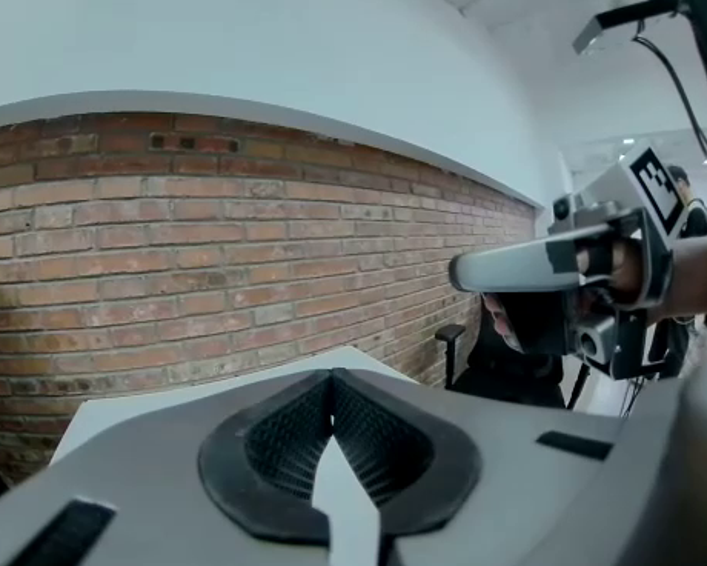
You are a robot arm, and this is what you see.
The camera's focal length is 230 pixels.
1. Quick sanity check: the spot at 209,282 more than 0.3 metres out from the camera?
yes
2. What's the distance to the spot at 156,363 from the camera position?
approx. 43.0 centimetres
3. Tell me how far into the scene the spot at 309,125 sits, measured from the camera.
approx. 52.8 centimetres
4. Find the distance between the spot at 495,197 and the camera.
approx. 149.3 centimetres
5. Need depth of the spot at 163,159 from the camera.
approx. 39.0 centimetres
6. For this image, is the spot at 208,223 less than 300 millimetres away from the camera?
no
